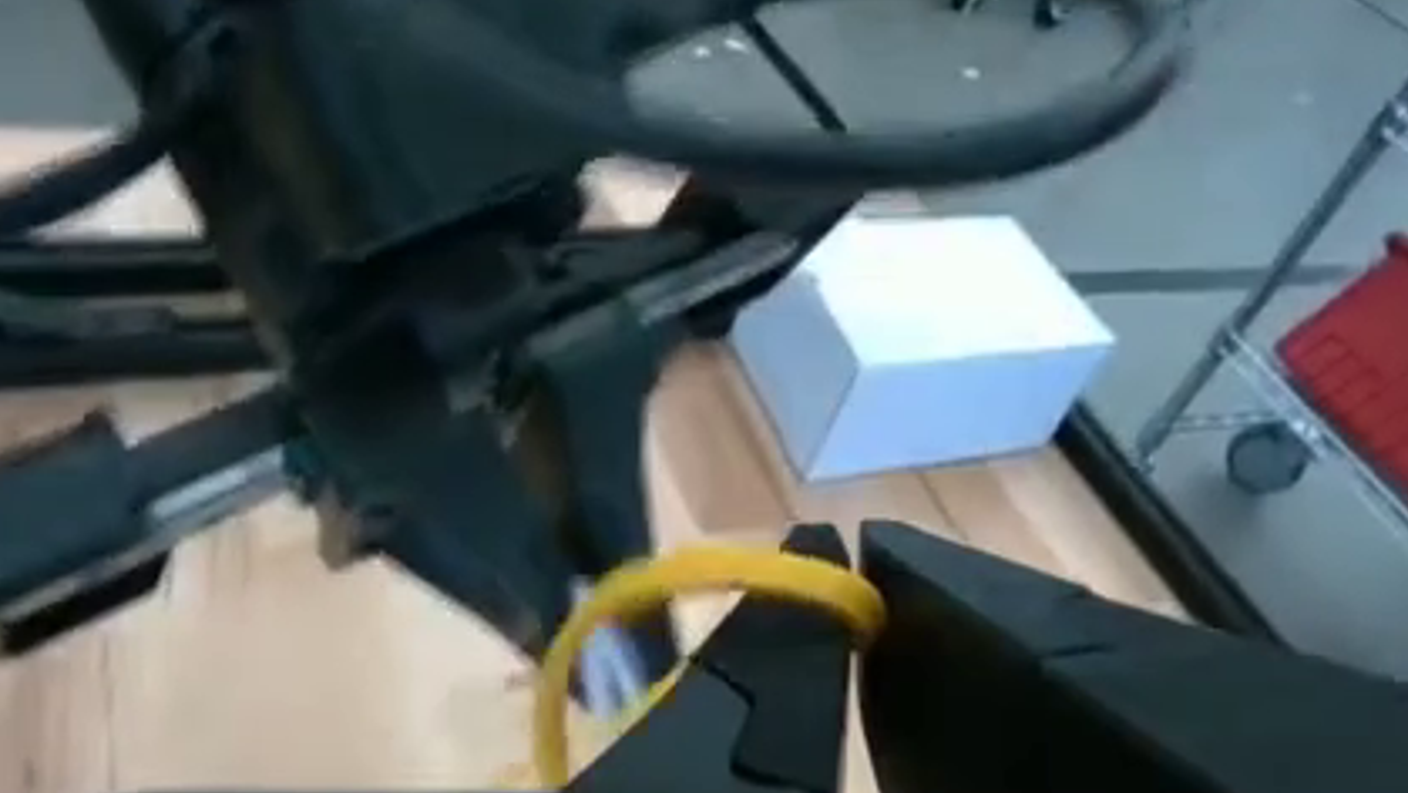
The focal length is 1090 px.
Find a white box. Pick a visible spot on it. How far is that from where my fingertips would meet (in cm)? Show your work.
Where the fingertips would meet: pixel (842, 565), depth ≈ 10.9 cm
White box: pixel (925, 344), depth ≈ 49.8 cm
Forward = object depth - fingertip depth = 49.8 - 10.9 = 38.9 cm
Right of the fingertips ≈ 7.6 cm
Down from the fingertips ≈ -3.5 cm
Straight-line distance = √(forward² + right² + down²) = √(38.9² + 7.6² + (-3.5)²) = 39.8 cm
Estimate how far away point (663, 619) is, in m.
0.20
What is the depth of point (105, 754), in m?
0.34
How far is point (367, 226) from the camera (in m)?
0.16
